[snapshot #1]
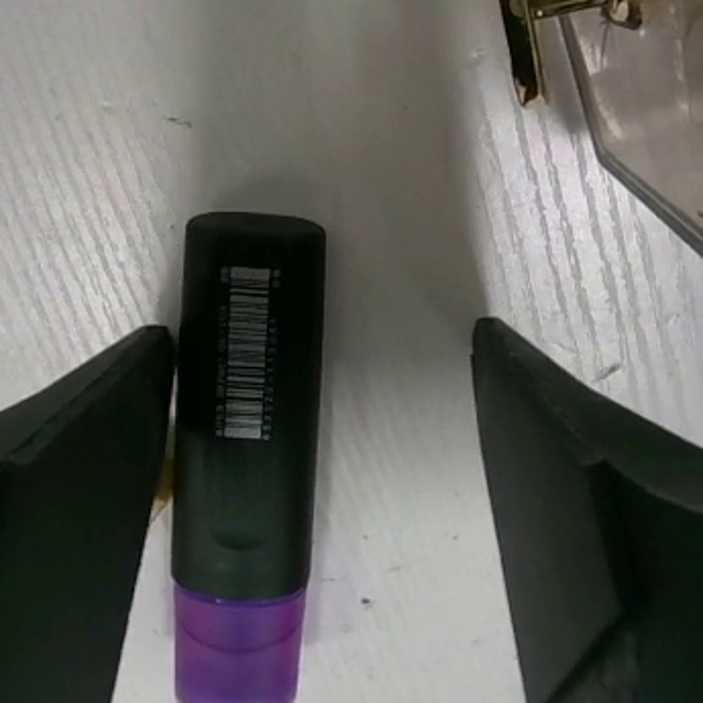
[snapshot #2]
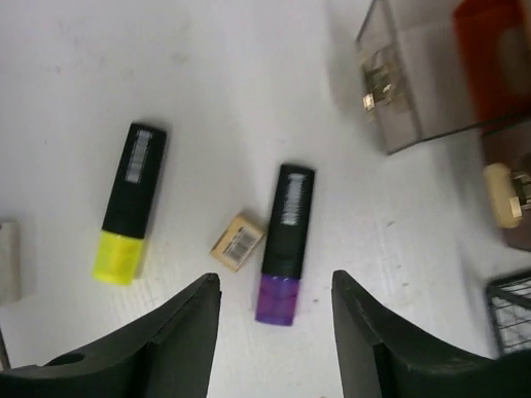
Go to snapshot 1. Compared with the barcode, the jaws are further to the right in the image.
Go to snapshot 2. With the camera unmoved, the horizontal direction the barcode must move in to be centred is right.
